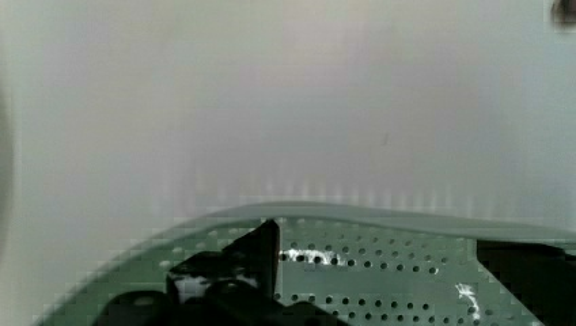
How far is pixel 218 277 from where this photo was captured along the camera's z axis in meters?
0.11

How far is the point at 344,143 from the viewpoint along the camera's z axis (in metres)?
0.19

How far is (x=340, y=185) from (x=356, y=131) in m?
0.03

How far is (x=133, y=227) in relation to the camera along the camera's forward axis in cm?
19.6

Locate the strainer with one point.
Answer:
(379,261)

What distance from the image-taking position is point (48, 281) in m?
0.20

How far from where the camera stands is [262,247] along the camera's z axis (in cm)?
13.0

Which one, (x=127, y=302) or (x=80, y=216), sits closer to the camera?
(x=127, y=302)

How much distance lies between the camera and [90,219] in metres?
0.20

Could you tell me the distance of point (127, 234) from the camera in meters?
0.20

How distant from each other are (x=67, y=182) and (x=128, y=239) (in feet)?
0.13

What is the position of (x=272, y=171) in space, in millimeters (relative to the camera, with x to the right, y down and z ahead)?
(-10, 6, 191)

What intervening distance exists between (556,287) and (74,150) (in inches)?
7.92

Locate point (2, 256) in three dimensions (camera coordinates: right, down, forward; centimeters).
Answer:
(-14.2, 4.8, 20.4)

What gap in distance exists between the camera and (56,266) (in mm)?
200

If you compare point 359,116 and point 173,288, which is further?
point 359,116
